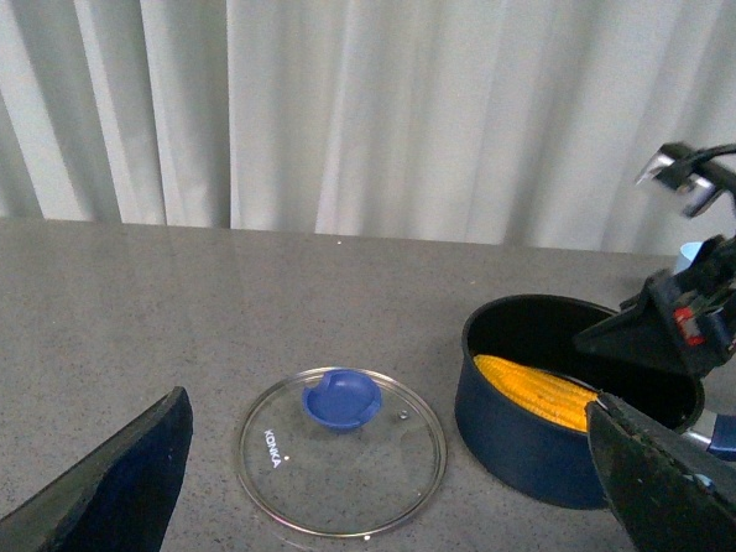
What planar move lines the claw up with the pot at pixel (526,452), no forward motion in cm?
right 12 centimetres / down 19 centimetres

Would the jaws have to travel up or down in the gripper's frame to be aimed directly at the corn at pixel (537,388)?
down

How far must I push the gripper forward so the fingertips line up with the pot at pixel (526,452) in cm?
roughly 17 centimetres

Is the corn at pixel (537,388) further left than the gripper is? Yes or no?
no

